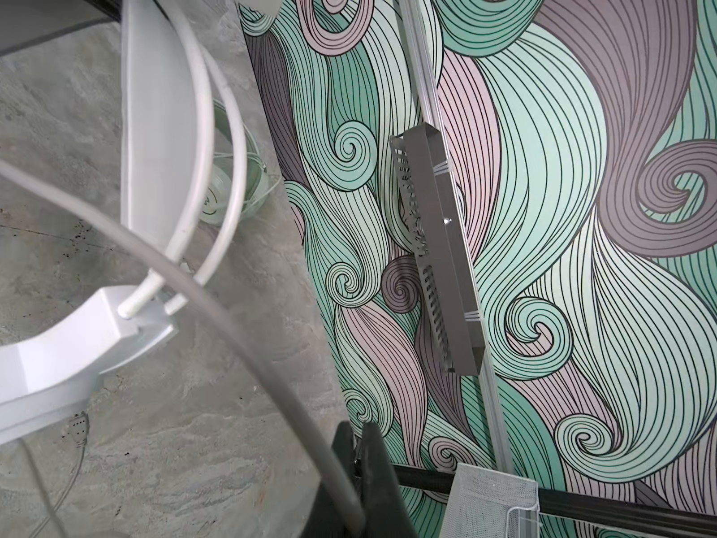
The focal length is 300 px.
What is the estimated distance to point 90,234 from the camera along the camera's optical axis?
401mm

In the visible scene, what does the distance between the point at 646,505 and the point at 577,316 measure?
0.356 meters

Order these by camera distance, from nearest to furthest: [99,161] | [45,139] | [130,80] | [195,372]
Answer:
[130,80]
[45,139]
[99,161]
[195,372]

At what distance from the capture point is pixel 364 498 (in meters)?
0.071

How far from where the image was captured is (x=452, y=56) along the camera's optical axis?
0.560 m

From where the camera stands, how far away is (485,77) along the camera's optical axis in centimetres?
54.5

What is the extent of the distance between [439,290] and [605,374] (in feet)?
1.156

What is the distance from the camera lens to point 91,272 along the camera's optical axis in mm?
395

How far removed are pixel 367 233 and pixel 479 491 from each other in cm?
55.1

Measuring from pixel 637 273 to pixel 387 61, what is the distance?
58.4 cm

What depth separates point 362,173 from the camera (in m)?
0.694

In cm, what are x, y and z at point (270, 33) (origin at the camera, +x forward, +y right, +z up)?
(71.7, -21.2, 53.0)

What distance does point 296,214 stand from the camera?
790mm

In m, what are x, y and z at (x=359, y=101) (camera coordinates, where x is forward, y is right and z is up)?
(0.661, 0.002, 0.346)

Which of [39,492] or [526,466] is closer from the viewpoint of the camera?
[39,492]

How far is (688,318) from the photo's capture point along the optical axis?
490 millimetres

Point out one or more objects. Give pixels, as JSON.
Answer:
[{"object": "cable", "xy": [262, 362]}]

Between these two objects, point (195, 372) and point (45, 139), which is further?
point (195, 372)
